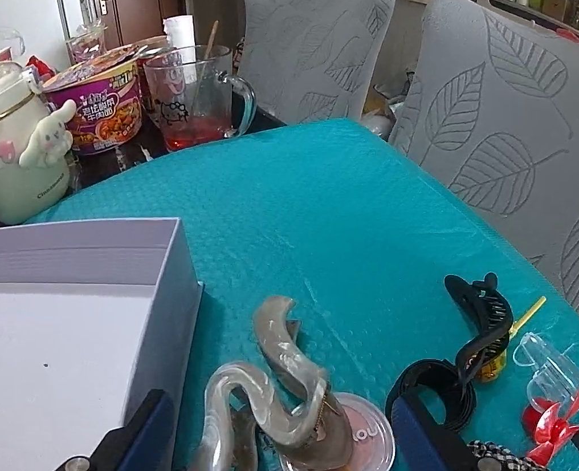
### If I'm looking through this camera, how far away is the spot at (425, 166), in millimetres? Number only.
426

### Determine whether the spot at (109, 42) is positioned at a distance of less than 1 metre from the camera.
No.

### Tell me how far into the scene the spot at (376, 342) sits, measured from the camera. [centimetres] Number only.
19.0

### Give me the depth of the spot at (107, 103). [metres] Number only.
0.350

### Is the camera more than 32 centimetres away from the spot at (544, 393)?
No.

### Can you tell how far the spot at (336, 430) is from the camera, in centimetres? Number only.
13.4

